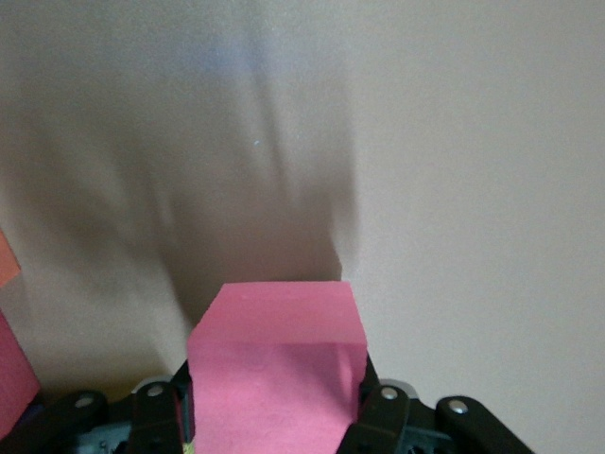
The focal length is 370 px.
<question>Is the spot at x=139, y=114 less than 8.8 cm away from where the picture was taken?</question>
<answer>No.</answer>
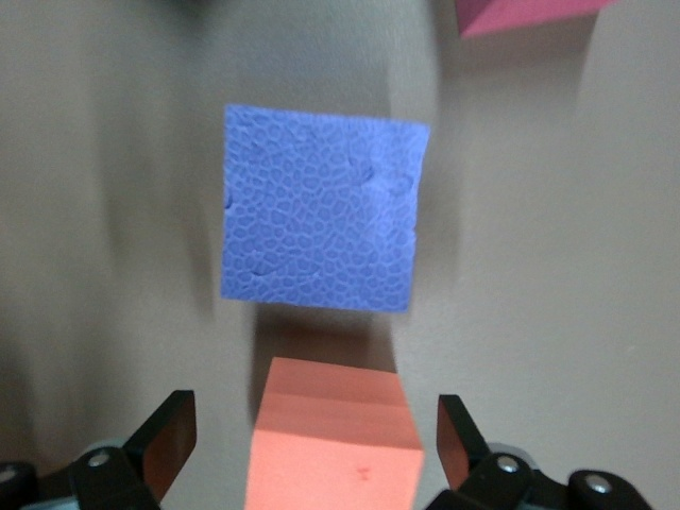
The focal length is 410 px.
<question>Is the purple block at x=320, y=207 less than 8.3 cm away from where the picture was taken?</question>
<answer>No.</answer>
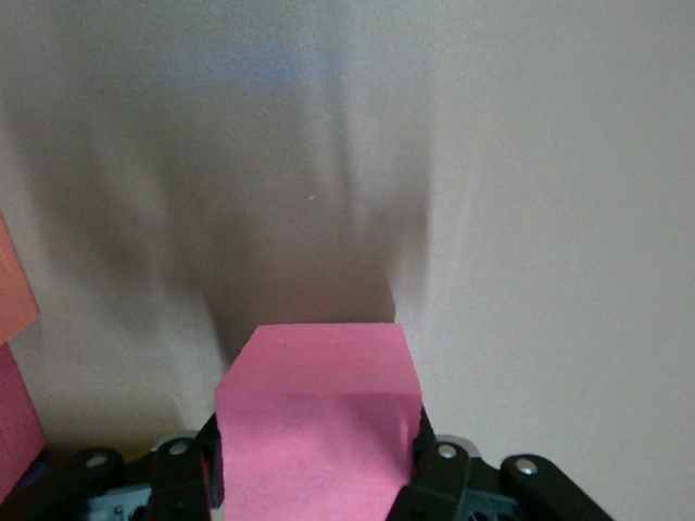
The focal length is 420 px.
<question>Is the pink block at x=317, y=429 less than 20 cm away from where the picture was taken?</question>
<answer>Yes.</answer>
